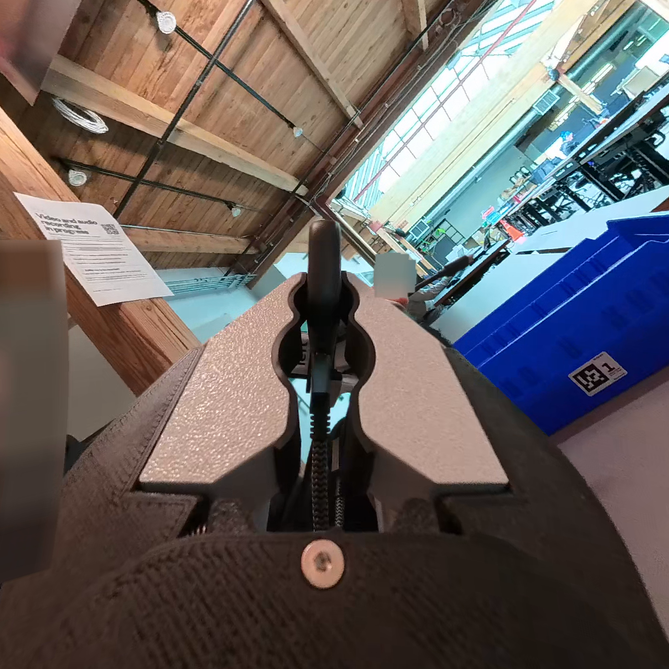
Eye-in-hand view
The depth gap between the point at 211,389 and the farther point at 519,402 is 32.2 cm.
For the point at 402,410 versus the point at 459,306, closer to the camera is the point at 402,410.
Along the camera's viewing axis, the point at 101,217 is 119.8 cm out.
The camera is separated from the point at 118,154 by 295.6 cm.
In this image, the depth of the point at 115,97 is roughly 226.9 cm.
